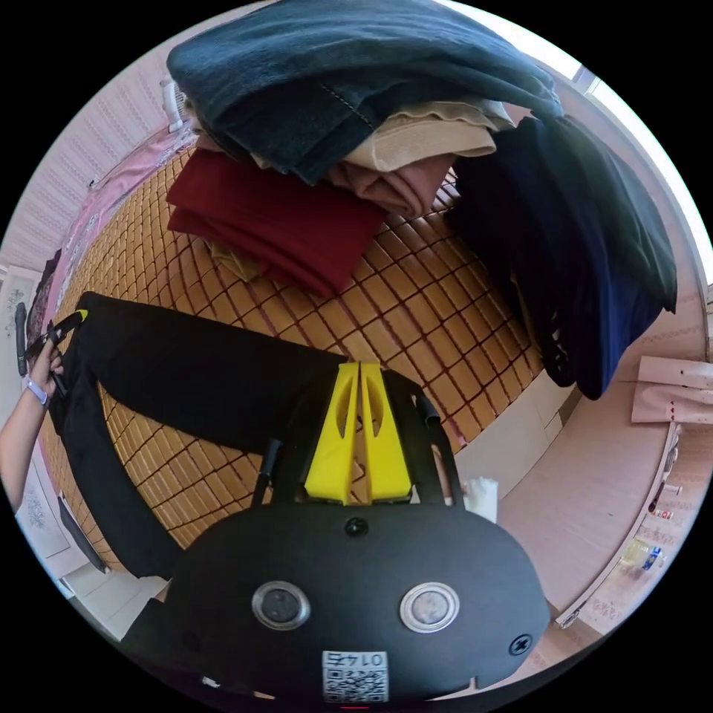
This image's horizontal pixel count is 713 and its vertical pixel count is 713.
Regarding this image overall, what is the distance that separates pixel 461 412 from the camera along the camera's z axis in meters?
0.285

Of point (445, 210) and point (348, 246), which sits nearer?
point (348, 246)

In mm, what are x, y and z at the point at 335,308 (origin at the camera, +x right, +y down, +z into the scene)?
(-30, -77, 294)

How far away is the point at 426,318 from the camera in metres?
0.296

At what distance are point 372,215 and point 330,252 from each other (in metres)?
0.090

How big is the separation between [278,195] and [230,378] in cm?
25.8

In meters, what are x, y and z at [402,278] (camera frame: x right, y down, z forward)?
(0.071, -0.127, 0.300)

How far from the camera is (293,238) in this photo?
0.683ft

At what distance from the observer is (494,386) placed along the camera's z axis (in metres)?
0.290

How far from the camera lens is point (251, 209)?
7.43 inches

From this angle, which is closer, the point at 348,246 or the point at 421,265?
the point at 348,246

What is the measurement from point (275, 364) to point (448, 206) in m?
0.426

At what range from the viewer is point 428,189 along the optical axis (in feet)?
0.623

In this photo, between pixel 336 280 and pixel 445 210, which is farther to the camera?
pixel 445 210

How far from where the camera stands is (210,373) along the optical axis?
27.5cm

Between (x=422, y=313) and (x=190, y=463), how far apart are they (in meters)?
0.455

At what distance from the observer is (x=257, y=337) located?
0.933 ft

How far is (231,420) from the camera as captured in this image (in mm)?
271

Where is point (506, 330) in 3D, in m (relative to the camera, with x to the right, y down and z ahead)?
(0.255, -0.054, 0.299)

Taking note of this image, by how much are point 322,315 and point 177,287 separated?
11.81 inches

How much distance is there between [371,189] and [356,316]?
0.169 m
